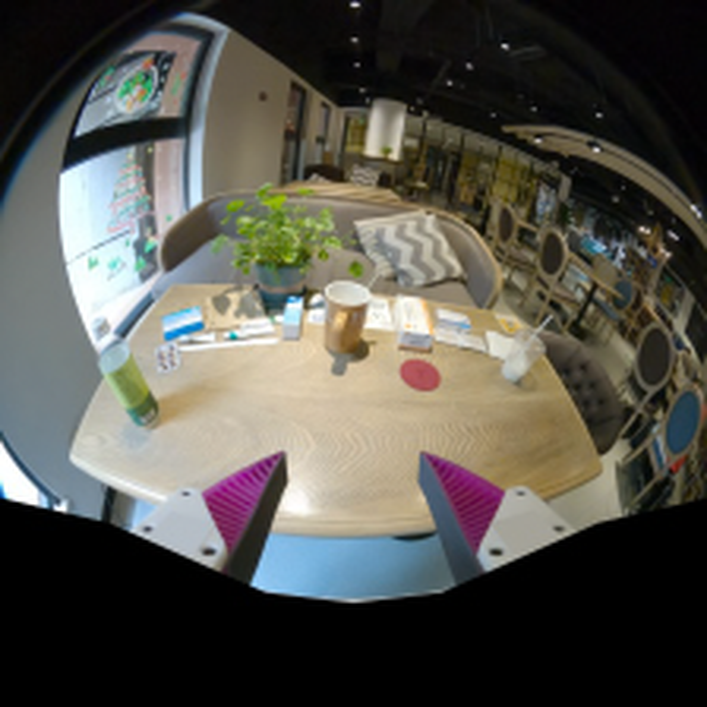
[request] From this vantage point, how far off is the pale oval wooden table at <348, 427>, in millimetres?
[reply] ~447 millimetres
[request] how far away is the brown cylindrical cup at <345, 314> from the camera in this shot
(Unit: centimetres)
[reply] ~50.2 centimetres
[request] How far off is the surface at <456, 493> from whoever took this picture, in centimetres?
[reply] ~9.9 centimetres
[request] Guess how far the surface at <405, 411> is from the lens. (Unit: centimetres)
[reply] ~48.8 centimetres
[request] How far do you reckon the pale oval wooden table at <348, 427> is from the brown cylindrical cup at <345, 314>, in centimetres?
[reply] ~20.3 centimetres
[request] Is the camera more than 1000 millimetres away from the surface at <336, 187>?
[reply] Yes
